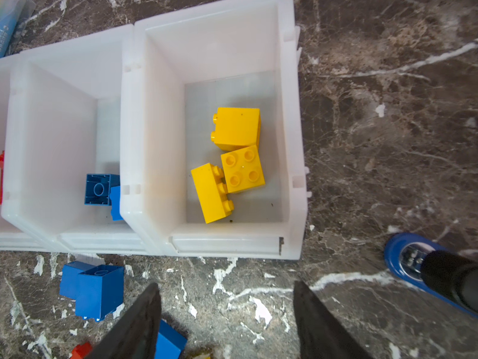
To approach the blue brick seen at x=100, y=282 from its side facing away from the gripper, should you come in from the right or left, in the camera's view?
left

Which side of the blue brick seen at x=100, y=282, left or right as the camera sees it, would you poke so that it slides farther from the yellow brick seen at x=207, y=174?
right

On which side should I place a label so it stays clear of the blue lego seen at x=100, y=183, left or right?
right

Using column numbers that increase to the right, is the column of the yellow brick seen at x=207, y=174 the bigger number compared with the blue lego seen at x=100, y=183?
yes

